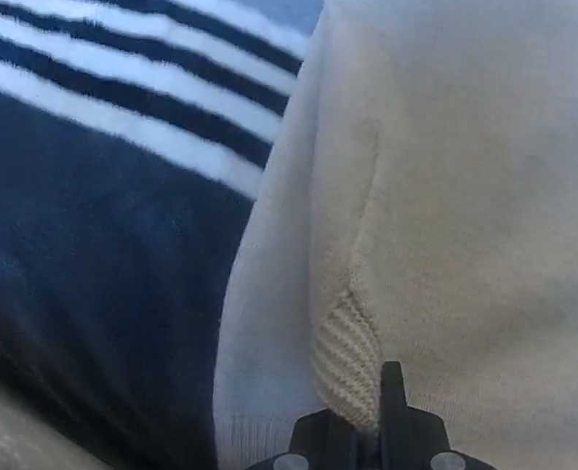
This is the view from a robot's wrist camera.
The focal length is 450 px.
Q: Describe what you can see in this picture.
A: A cream knitted item with ribbed edging lies folded over dark blue fabric with white stripes. The dark jaws of a gripper are at the bottom, by a ribbed part of the knit. The view is close up and slightly blurry.
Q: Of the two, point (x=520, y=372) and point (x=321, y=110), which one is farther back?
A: Point (x=321, y=110)
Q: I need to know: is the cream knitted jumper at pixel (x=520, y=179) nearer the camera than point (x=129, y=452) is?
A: No
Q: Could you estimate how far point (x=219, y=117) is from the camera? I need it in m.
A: 0.164 metres
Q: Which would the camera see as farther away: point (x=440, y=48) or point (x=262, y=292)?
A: Point (x=440, y=48)
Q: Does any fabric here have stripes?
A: Yes, the dark blue one
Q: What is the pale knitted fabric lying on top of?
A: A dark blue striped cloth
